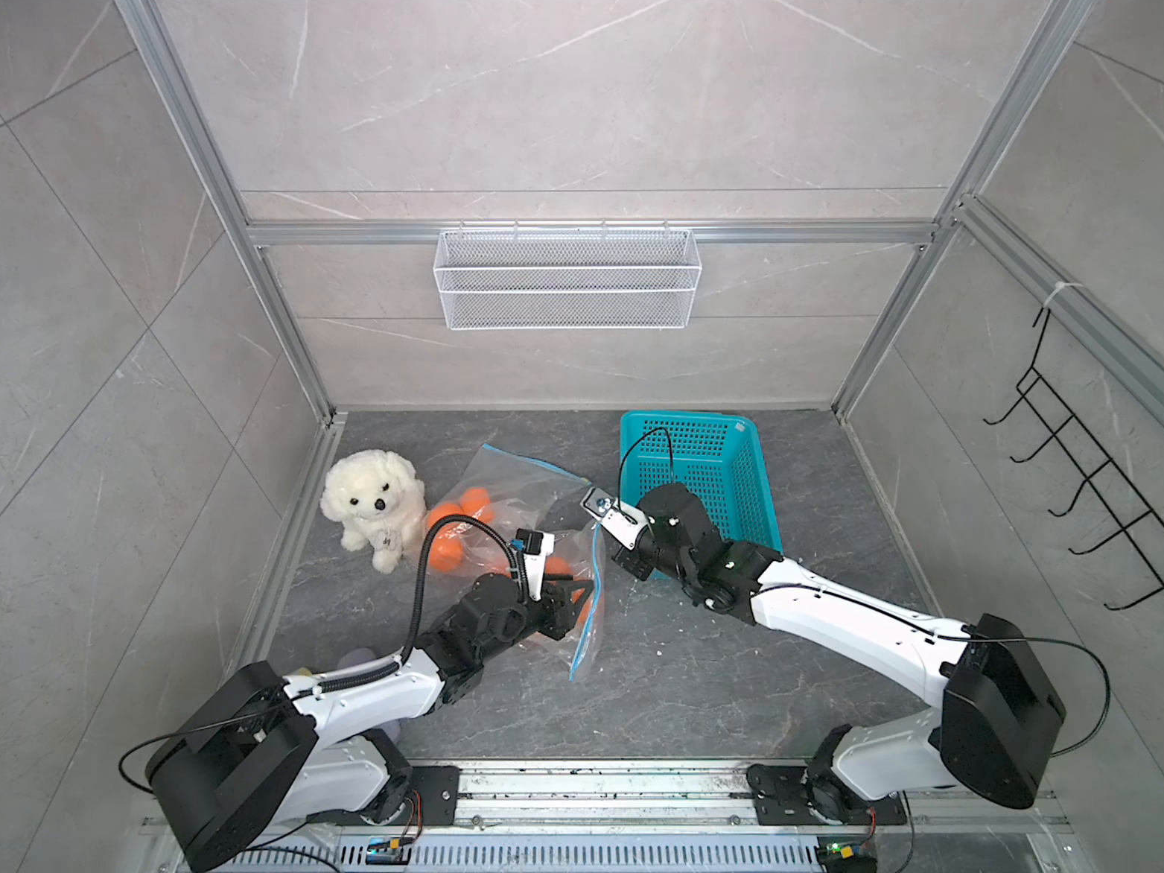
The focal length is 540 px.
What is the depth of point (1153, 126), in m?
0.623
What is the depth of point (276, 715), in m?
0.469
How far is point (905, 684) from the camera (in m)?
0.473
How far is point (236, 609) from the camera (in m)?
0.956
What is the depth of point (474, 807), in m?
0.744
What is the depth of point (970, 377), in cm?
90.7
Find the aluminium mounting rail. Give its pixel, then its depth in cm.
(683, 798), 76.2 cm
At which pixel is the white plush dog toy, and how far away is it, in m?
(377, 497), 0.861 m
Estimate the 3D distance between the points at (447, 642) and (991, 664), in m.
0.547
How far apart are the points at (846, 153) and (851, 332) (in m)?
0.372
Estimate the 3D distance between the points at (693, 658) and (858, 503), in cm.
48.3
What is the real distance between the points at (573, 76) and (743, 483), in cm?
72.6
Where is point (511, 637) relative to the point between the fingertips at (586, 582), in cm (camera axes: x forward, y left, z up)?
-11.6, 10.2, -4.5
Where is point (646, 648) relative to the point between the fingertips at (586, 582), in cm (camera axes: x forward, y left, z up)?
7.5, -10.3, -12.6
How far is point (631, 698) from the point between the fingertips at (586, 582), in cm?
19.9
